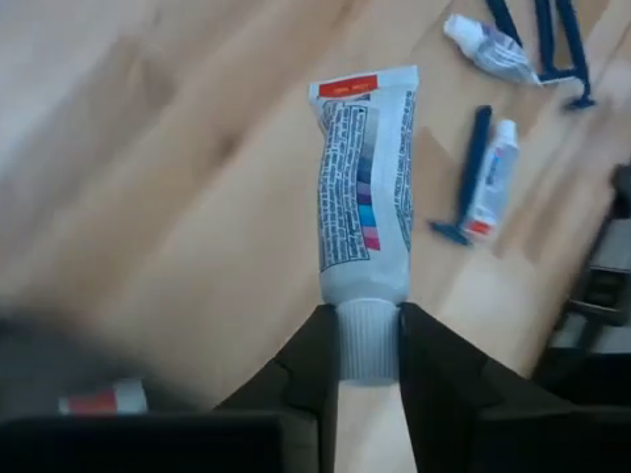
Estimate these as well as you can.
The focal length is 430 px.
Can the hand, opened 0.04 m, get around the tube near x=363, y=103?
Yes.

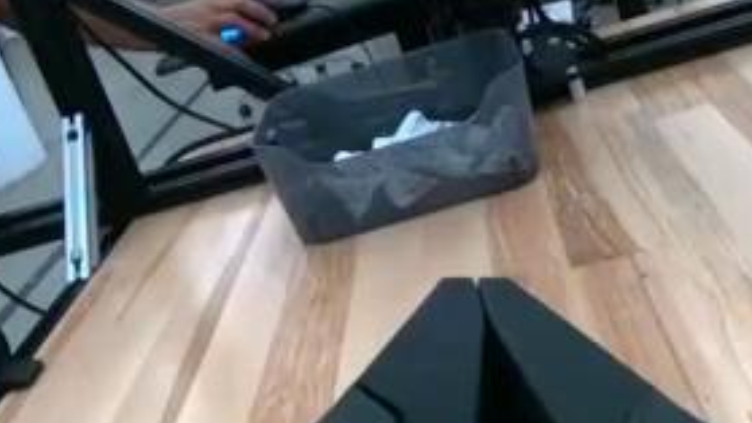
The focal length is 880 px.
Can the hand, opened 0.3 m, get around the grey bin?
Yes.

